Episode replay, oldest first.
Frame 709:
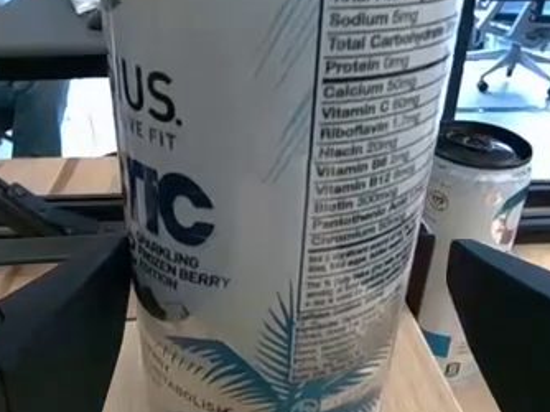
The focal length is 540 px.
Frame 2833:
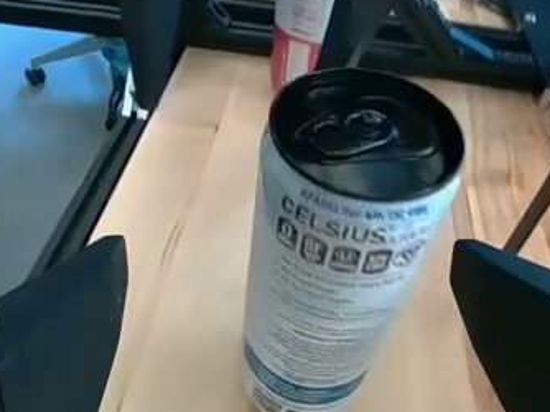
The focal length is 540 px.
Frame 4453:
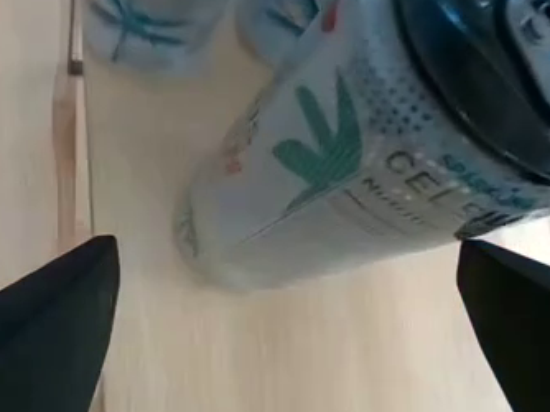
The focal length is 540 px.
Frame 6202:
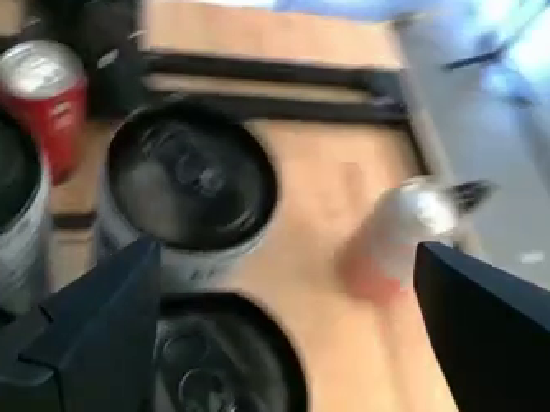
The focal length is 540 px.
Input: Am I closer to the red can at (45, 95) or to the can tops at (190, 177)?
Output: the can tops
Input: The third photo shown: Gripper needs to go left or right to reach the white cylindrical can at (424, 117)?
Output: right
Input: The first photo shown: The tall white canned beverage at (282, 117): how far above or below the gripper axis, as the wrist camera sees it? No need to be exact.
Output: 4 centimetres up
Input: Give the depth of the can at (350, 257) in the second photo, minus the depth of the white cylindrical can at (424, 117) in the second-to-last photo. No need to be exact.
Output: 5 centimetres
